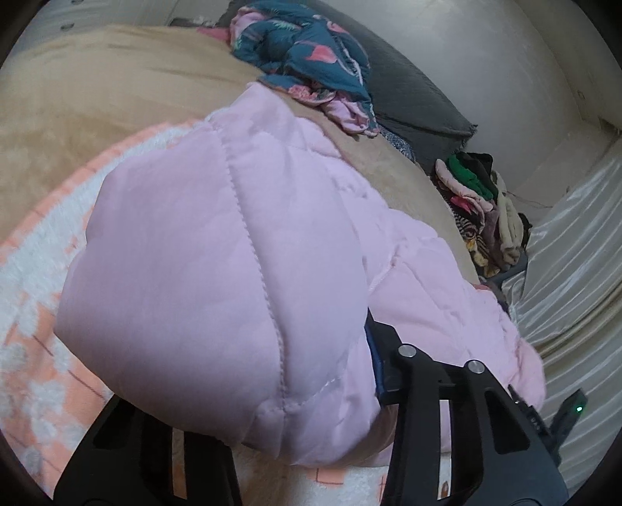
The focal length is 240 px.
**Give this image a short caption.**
Gripper handling pink quilted fabric

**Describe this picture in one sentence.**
A black gripper is at a puffy pale pink quilted item over a bed-like surface with beige and orange-and-white fabric, with a bunched blue patterned cloth and a pile of clothes behind it.

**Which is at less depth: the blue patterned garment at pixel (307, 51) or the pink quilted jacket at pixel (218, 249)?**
the pink quilted jacket

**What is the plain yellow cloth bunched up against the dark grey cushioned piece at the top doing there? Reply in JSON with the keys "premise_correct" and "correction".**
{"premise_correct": false, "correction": "The cloth bunched up there is not plain yellow; it is blue with a pink pattern, and it is just lying in a heap."}

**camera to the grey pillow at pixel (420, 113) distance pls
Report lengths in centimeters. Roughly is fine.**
about 145 centimetres

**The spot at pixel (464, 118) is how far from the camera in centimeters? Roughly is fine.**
about 147 centimetres

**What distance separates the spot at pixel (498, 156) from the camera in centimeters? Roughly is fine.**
about 160 centimetres

